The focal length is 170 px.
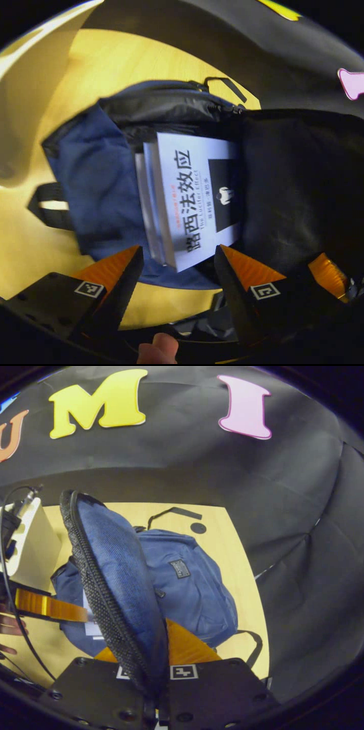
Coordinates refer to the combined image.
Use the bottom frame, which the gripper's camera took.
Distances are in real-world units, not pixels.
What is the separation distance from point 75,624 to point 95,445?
0.610 meters

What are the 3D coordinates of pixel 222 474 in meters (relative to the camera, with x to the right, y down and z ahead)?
(0.155, -0.302, 0.551)

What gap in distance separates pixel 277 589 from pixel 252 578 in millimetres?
444

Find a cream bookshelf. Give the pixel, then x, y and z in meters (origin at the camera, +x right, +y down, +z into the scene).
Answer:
[34, 542], at (-0.363, -0.027, 0.301)

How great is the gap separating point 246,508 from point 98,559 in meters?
0.705

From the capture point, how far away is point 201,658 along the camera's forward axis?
7.6 cm

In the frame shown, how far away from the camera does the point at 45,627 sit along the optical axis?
0.927 ft

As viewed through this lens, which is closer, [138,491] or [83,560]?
[83,560]

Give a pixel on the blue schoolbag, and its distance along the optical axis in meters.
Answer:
(189, 593), 0.362 meters

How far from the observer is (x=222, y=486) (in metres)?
0.595

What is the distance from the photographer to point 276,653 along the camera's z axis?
1.970ft

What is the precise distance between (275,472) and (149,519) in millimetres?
532

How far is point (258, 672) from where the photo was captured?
264 mm

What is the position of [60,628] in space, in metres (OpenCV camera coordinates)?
(-0.299, 0.227, 0.289)

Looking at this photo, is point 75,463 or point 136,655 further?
point 75,463

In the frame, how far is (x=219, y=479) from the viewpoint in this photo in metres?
0.569

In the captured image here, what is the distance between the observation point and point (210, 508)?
2.253 ft

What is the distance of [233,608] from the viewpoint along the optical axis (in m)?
0.345

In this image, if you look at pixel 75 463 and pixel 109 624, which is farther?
pixel 75 463
